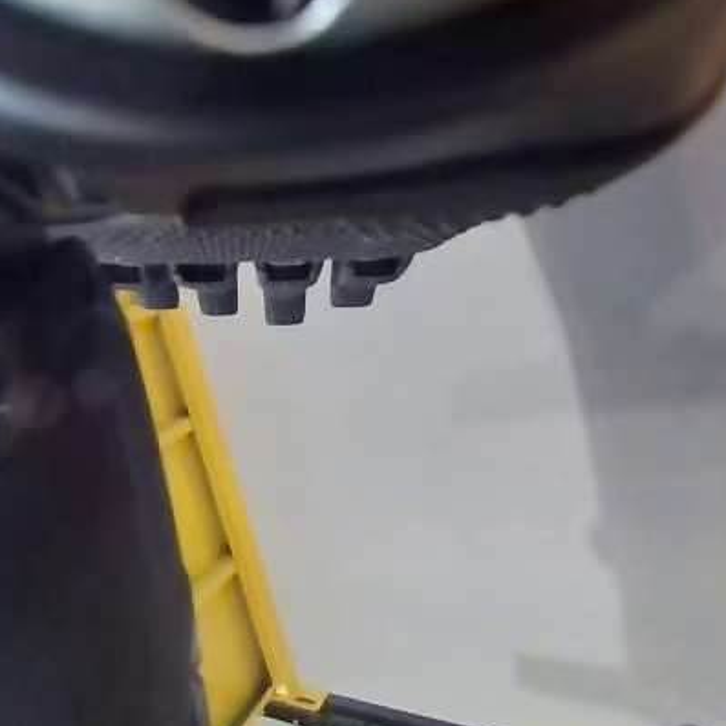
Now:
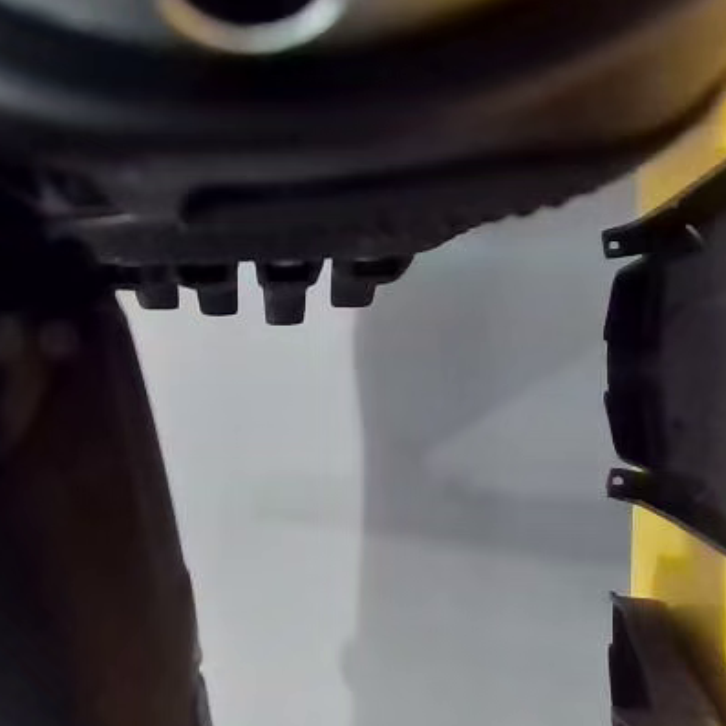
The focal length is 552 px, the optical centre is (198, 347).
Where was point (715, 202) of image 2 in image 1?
out of view
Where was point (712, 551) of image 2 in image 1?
out of view
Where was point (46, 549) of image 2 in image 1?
on the gripper
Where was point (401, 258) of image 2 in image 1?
on the gripper
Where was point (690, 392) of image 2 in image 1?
out of view
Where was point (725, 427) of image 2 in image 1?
out of view
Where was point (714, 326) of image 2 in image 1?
out of view
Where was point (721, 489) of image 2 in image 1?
out of view
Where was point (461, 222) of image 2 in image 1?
on the gripper
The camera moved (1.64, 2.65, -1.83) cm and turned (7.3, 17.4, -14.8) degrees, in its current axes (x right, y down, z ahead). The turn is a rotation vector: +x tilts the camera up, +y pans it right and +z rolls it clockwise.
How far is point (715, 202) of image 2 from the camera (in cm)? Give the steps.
Match in image 1: out of view, so can't triangulate
Depth by eye ≈ 7.9 cm
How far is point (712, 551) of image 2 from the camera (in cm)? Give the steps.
Match in image 1: out of view, so can't triangulate
Depth by eye ≈ 9.1 cm
